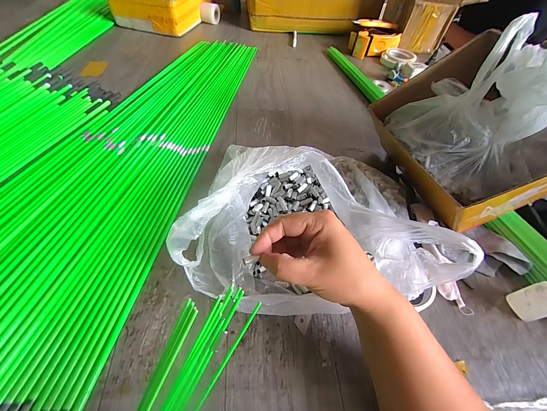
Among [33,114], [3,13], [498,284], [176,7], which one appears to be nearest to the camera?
[498,284]

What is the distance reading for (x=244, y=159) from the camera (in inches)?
14.78

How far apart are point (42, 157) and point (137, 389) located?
1.425 ft

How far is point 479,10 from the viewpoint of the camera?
0.993m

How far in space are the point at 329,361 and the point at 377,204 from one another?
20.8 centimetres

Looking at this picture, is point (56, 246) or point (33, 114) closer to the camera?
point (56, 246)

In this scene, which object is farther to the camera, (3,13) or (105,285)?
(3,13)

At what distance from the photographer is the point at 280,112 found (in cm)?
59.8

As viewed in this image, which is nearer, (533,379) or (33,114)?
(533,379)

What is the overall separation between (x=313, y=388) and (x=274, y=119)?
49.6 cm

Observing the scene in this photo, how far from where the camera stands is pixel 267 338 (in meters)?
0.301

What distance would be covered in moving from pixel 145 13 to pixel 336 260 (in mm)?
933

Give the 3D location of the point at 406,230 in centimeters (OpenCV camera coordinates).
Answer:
(16.1, 3.0, 31.2)

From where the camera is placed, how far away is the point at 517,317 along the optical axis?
1.081 ft

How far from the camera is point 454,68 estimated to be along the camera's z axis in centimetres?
39.4

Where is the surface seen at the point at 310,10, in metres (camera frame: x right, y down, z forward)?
(0.118, -0.632, 0.835)

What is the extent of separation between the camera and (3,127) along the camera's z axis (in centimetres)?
48.4

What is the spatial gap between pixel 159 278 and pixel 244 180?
173 mm

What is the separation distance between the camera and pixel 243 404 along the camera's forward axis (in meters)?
0.262

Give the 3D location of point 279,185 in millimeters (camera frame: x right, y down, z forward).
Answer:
(10, -31, 399)

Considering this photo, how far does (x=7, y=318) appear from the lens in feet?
0.925

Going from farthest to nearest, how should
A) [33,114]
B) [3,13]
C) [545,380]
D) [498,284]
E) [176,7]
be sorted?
[3,13], [176,7], [33,114], [498,284], [545,380]

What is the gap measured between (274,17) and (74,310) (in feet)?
3.129
